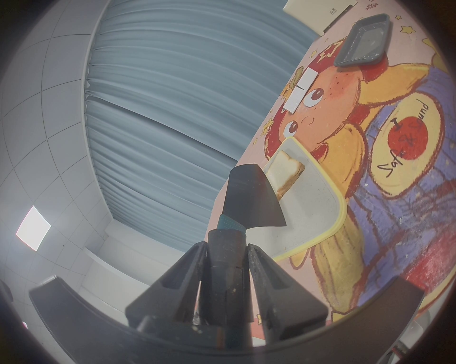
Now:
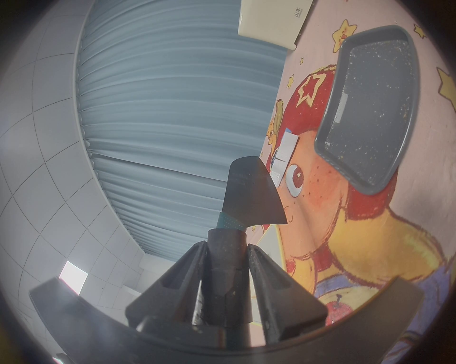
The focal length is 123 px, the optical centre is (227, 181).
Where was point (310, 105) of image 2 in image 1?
[329, 56]
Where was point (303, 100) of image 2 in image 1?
[324, 57]
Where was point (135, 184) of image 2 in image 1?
[123, 135]
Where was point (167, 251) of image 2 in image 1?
[138, 221]
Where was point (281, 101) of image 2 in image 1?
[301, 67]
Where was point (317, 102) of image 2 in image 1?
[335, 53]
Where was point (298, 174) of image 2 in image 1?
[318, 92]
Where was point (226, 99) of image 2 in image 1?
[244, 71]
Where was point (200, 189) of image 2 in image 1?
[190, 155]
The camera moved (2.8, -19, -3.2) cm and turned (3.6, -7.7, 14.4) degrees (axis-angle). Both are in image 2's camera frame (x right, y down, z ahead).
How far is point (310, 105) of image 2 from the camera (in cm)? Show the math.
In image 1: (329, 56)
Lens distortion: too large to triangulate
Depth ~ 16.6 cm
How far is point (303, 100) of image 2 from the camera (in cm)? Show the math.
In image 1: (324, 57)
Lens distortion: too large to triangulate
Depth ~ 18.7 cm
